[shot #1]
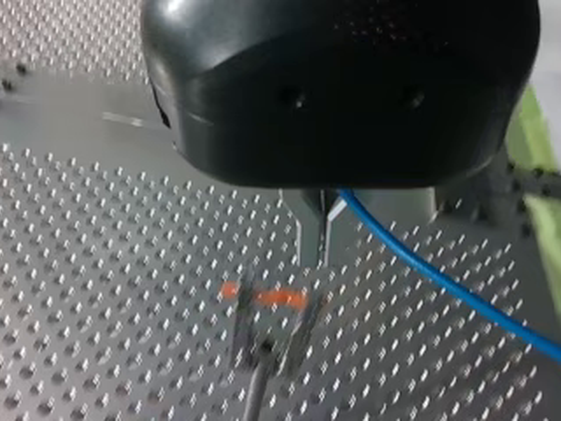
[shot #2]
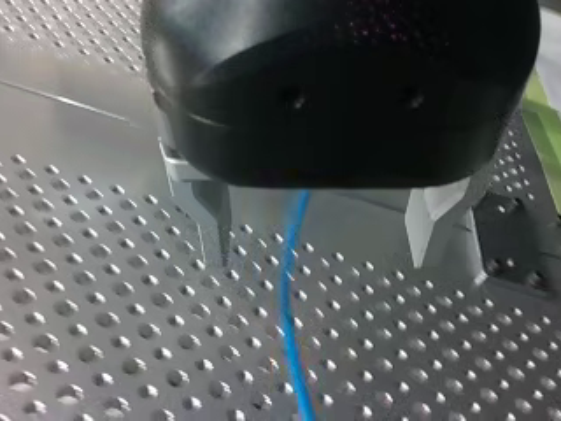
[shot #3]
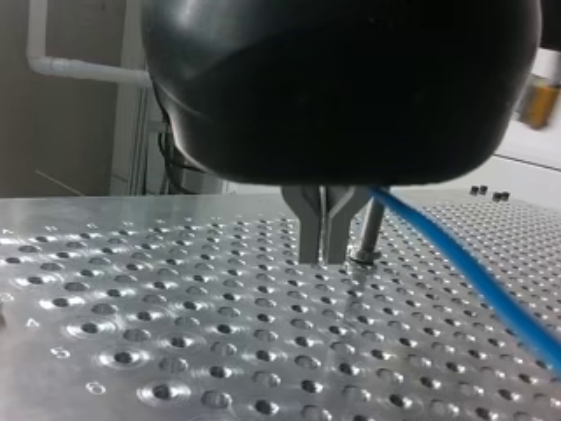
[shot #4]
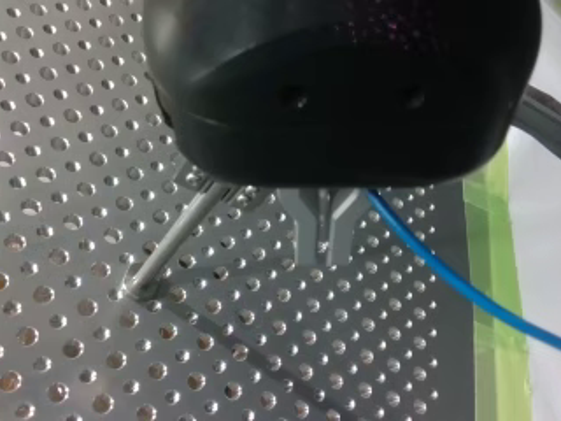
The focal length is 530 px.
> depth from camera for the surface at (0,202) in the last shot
The surface at (0,202) in the last shot appears at a camera distance of 25.6 centimeters.
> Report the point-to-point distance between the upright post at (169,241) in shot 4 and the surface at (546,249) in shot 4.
The direct distance between the upright post at (169,241) in shot 4 and the surface at (546,249) in shot 4 works out to 35.0 centimeters.
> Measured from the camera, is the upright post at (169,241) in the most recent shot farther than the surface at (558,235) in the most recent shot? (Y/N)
N
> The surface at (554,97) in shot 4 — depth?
The distance between the lens and the surface at (554,97) in shot 4 is 57.9 centimeters.
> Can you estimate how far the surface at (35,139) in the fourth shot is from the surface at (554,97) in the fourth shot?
From the surface at (554,97) in the fourth shot to the surface at (35,139) in the fourth shot it is 52.5 centimeters.
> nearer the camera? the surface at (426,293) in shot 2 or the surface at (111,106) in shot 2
Of the surface at (111,106) in shot 2 and the surface at (426,293) in shot 2, the one nearer the lens is the surface at (426,293) in shot 2.
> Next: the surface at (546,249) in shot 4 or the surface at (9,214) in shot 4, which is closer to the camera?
When the surface at (546,249) in shot 4 and the surface at (9,214) in shot 4 are compared by distance to the camera, the closer is the surface at (9,214) in shot 4.
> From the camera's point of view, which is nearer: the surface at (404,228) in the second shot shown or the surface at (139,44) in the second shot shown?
Of the two, the surface at (404,228) in the second shot shown and the surface at (139,44) in the second shot shown, the one nearest the camera is the surface at (404,228) in the second shot shown.
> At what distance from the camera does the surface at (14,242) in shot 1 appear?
The distance from the camera to the surface at (14,242) in shot 1 is 39.5 centimeters.
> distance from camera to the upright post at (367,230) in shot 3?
In camera coordinates, the upright post at (367,230) in shot 3 has a depth of 29.2 centimeters.
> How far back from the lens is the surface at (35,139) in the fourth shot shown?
Along the camera's viewing axis, the surface at (35,139) in the fourth shot shown is 27.8 centimeters out.
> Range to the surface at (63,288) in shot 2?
The camera's distance to the surface at (63,288) in shot 2 comes out to 25.9 centimeters.
